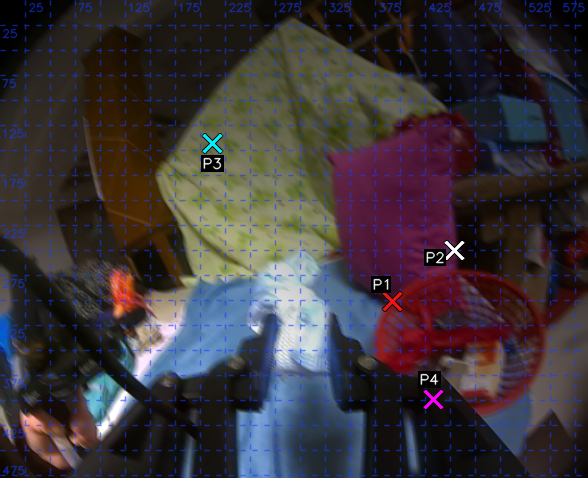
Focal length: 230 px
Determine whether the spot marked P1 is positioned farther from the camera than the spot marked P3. No
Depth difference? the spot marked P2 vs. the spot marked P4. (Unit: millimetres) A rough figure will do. 273 millimeters
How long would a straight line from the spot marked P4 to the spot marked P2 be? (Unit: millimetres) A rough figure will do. 362 millimeters
